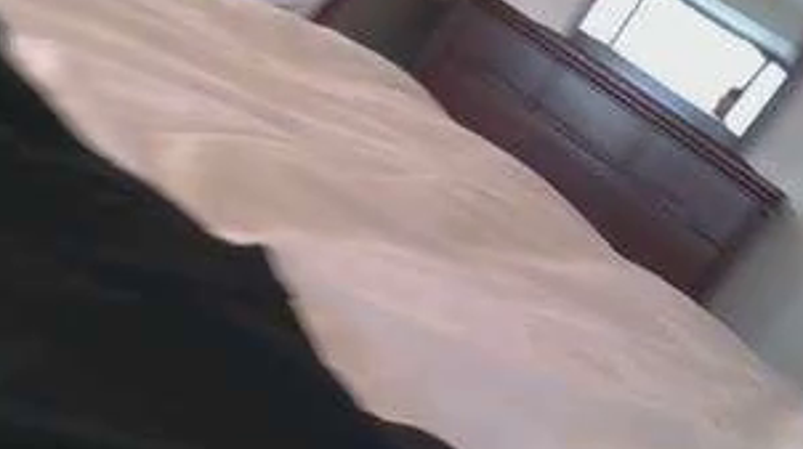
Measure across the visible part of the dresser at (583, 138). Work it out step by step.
Real span ≈ 108.9 cm
Edge pixels: (434, 36), (743, 248)
Span in pixels = √((743 − 434)² + (248 − 36)²) = 375 px
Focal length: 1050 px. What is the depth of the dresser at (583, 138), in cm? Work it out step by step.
Distance = focal length × real span / span in pixels = 1050 × 108.9 / 375 = 304.9 cm
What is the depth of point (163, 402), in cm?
31.8
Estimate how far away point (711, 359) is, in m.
1.046
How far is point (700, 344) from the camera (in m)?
1.103
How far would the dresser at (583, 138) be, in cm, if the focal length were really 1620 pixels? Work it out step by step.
Distance = focal length × real span / span in pixels = 1620 × 108.9 / 375 = 470.4 cm
